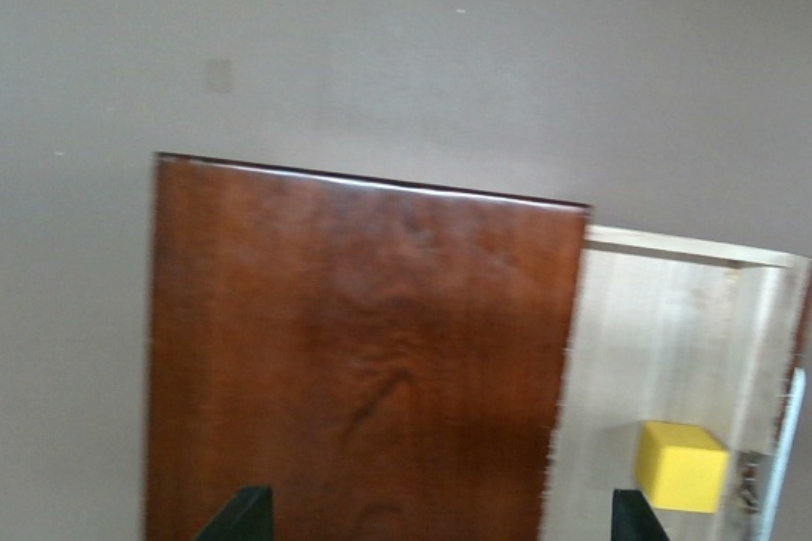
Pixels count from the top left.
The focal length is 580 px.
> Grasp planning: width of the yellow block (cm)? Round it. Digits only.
7
